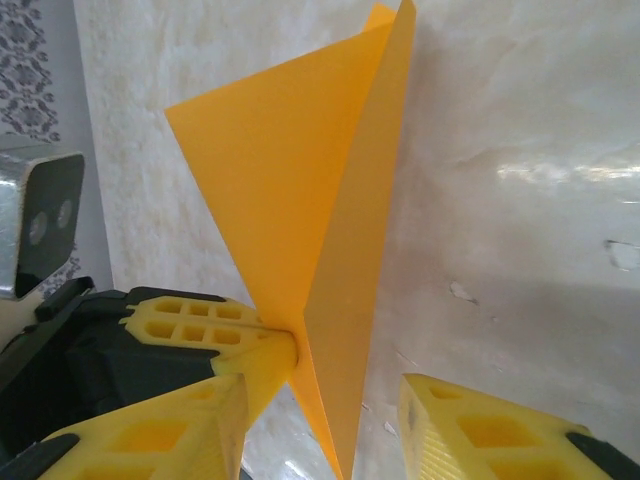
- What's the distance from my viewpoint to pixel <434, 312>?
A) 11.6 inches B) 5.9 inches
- B) 5.9 inches
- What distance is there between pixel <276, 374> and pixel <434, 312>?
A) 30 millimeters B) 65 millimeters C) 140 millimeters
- B) 65 millimeters
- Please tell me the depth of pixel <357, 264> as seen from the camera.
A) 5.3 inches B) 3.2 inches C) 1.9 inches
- A) 5.3 inches
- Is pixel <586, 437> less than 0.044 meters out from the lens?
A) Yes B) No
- B) No
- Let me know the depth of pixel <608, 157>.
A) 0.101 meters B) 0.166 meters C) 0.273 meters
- A) 0.101 meters
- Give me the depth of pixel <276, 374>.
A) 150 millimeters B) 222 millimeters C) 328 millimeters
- A) 150 millimeters
